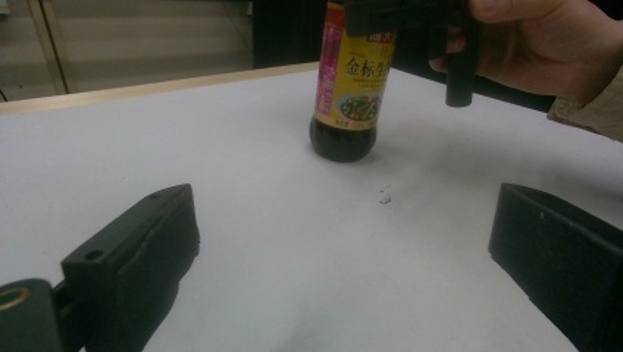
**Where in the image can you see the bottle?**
(351,88)

